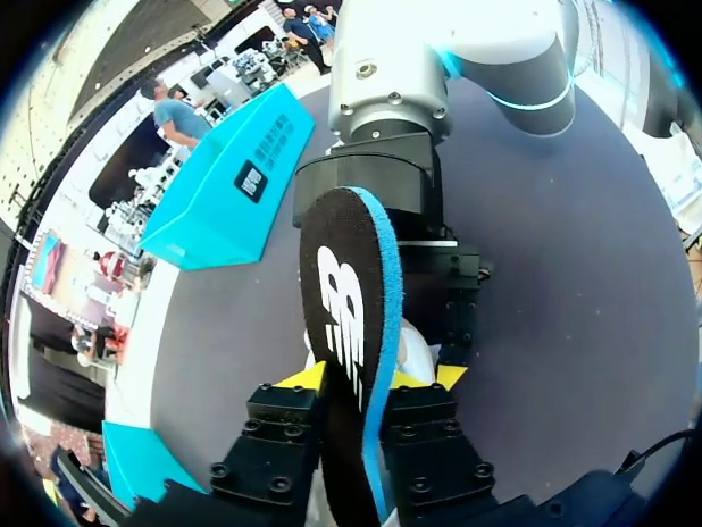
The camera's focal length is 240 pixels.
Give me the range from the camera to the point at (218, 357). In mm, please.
301 mm.
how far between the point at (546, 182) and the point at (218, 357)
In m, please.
0.50 m.
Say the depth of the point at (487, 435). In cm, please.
13 cm.
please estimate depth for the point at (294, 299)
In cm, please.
28 cm.
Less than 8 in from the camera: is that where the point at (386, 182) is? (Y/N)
Y.
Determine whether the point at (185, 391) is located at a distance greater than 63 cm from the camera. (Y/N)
N.
